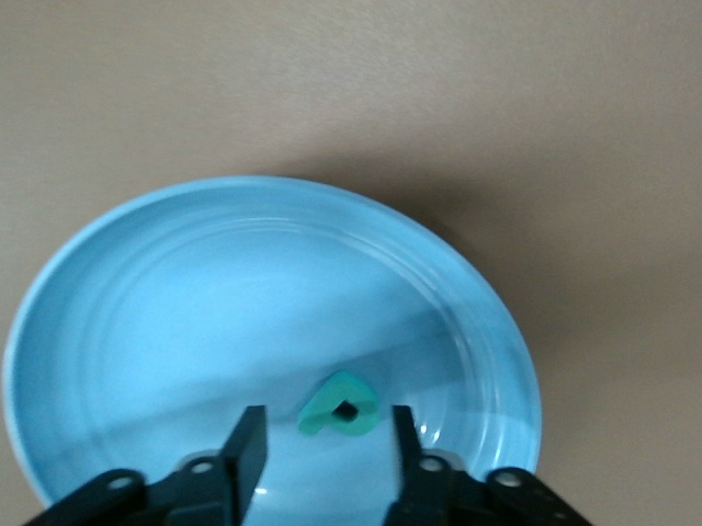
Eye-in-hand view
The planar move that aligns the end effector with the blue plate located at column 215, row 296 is 2 inches to the left and 2 inches up.
